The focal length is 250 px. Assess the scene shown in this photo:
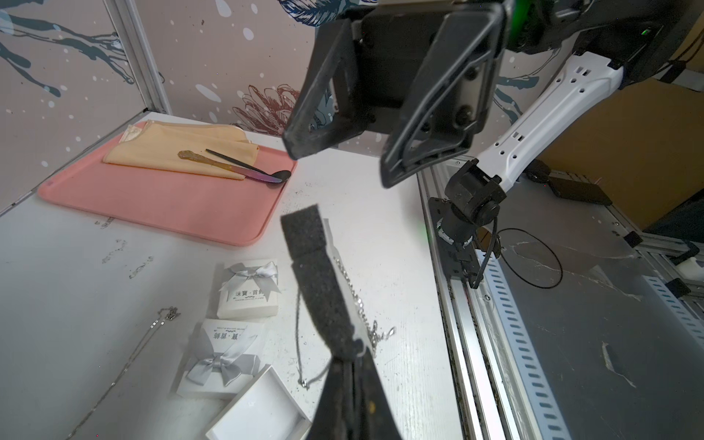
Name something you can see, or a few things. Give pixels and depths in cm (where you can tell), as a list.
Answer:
- open white jewelry box (263, 411): 27.7 cm
- pink tray (171, 197): 45.9 cm
- silver necklace (354, 293)

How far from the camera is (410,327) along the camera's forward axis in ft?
1.231

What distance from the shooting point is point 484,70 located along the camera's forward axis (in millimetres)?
119

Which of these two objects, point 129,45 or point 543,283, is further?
point 129,45

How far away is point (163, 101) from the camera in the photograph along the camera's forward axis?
687mm

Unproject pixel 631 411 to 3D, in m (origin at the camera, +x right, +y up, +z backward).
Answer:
(0.392, -0.257, -0.344)

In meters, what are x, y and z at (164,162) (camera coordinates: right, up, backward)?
(-0.379, 0.100, -0.504)

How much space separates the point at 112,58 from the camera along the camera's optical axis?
563mm

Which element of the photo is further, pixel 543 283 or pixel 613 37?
pixel 543 283

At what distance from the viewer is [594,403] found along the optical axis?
1.126 ft

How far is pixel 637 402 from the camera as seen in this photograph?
35.3cm

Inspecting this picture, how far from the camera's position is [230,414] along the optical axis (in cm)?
25.0

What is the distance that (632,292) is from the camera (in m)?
0.491

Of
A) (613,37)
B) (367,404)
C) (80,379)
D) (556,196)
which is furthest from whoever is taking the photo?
(556,196)

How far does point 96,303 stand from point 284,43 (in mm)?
575

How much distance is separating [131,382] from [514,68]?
2.867ft

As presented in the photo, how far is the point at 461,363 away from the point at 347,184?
38.4 cm

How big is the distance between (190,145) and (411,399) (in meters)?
0.618
